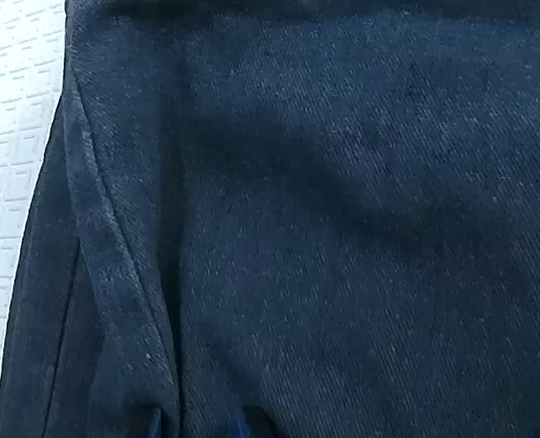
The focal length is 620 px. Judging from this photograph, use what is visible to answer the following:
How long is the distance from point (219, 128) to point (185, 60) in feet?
0.087

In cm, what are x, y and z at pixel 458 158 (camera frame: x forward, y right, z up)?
(15.1, 4.7, 1.6)

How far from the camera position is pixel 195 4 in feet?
0.612

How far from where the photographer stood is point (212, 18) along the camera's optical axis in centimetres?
18.9

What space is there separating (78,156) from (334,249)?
0.255 feet

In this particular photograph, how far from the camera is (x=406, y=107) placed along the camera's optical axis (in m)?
0.161

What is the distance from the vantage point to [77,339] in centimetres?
16.9

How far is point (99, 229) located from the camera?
166 mm

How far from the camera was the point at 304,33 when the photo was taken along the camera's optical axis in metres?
0.180

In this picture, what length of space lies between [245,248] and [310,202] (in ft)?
0.071

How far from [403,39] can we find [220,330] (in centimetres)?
9.5

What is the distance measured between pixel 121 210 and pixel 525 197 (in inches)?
4.15

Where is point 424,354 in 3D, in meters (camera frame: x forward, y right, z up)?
(0.144, 0.038, -0.032)

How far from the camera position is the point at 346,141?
16.4 centimetres

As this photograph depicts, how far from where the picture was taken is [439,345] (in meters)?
0.143

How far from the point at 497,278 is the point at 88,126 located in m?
0.119

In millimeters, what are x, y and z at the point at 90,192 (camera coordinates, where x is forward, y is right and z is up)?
(170, -50, 8)

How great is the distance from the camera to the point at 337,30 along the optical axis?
0.176 metres
